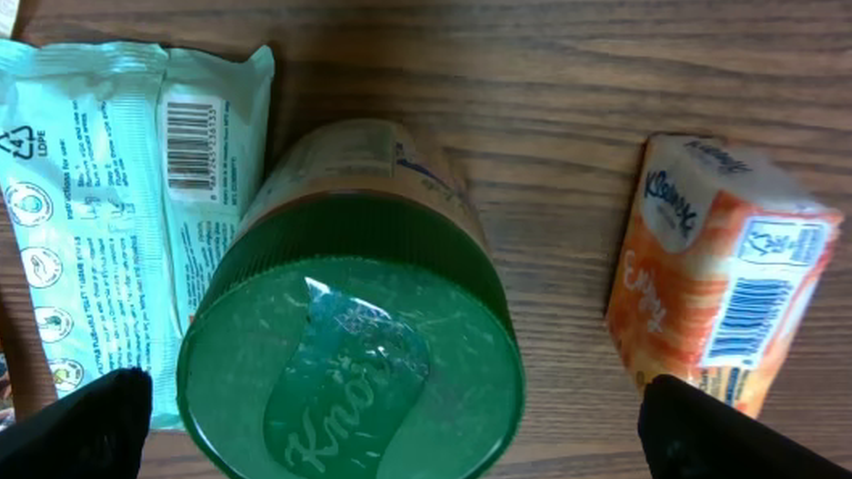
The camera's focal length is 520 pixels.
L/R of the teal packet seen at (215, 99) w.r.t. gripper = left
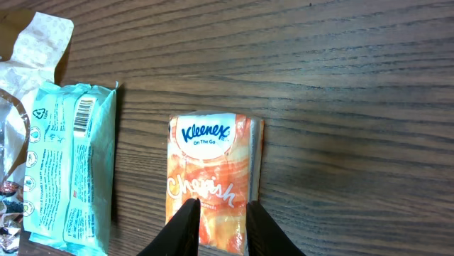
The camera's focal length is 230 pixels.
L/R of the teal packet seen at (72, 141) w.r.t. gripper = left
